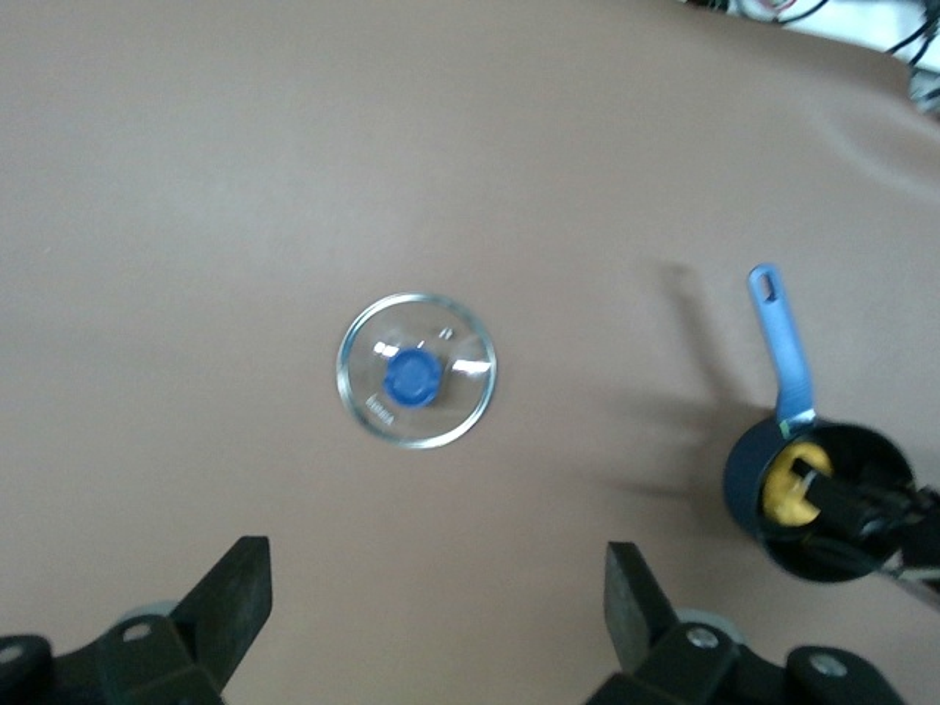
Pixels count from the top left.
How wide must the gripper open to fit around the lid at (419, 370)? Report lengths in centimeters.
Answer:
17.4 centimeters.
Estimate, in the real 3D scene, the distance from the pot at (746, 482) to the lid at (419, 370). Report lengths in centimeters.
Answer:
36.1 centimeters.
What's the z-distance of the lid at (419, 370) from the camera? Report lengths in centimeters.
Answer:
57.9 centimeters.
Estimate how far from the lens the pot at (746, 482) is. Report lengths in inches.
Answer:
23.3 inches.
